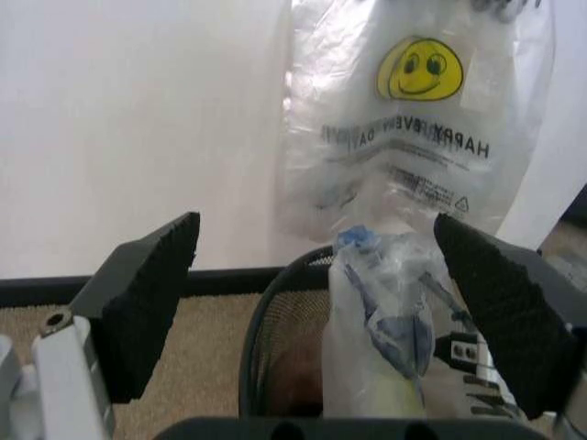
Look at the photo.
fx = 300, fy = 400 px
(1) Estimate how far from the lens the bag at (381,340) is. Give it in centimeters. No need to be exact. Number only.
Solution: 22
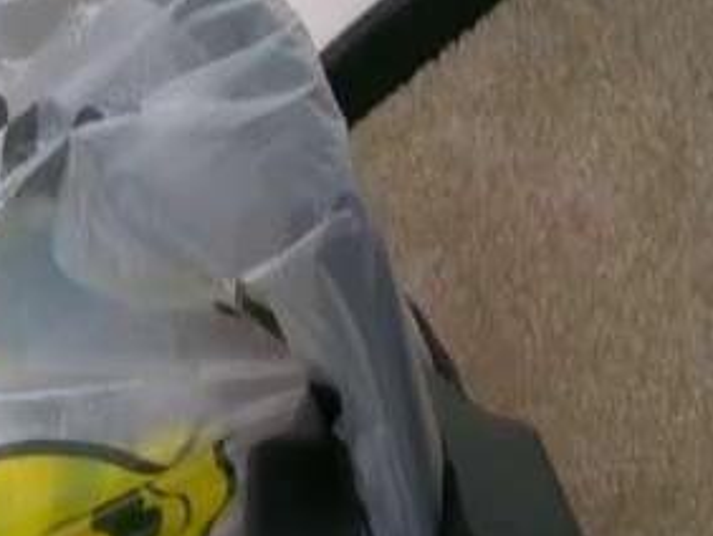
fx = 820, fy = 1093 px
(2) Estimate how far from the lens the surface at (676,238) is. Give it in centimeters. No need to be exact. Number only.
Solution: 42
